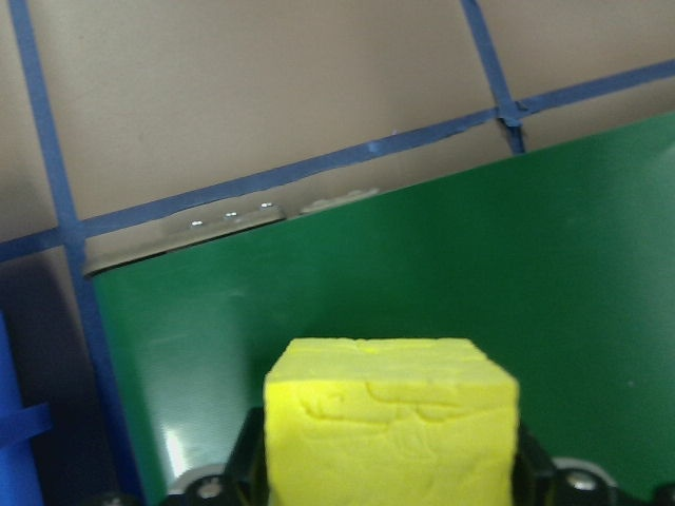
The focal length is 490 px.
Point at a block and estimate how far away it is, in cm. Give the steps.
Location: (391, 423)
Opposite edges: (265, 422), (518, 422)
Span in the image = 518 − 265 = 253 px
Physical span ≈ 6.6 cm
Depth = focal length × physical span / span in the image = 490 × 6.6 / 253 = 12.8 cm
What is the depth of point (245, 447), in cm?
12.4
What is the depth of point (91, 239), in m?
0.252
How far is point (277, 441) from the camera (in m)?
0.128
